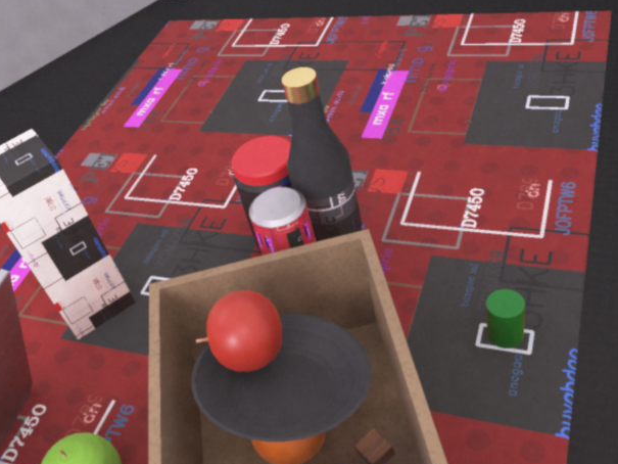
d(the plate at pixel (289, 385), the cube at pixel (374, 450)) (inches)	4
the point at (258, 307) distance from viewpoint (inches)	22
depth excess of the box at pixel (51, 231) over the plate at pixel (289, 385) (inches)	4
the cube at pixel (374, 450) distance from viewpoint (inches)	21
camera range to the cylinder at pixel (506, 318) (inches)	25
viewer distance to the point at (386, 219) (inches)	32
